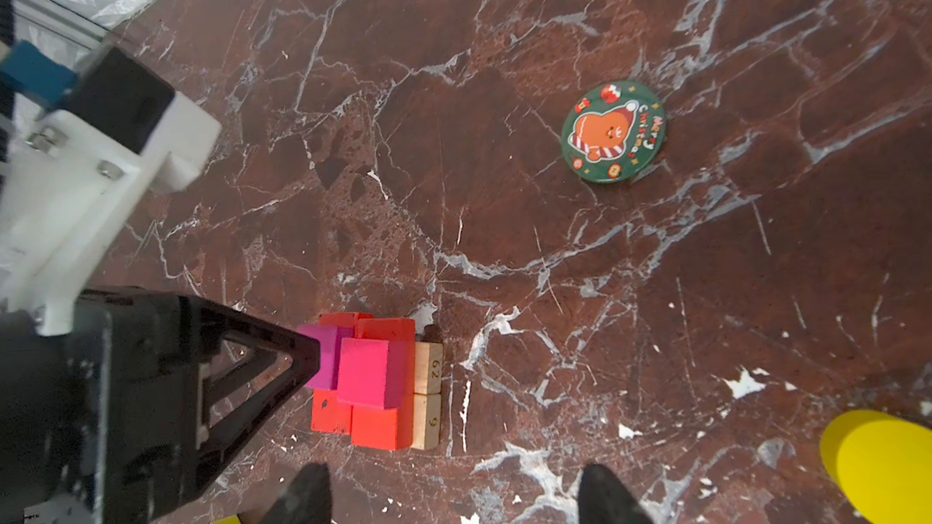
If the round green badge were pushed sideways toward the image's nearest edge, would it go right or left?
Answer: right
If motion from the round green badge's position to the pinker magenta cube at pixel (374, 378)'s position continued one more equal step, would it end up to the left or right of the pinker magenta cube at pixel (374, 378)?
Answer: left
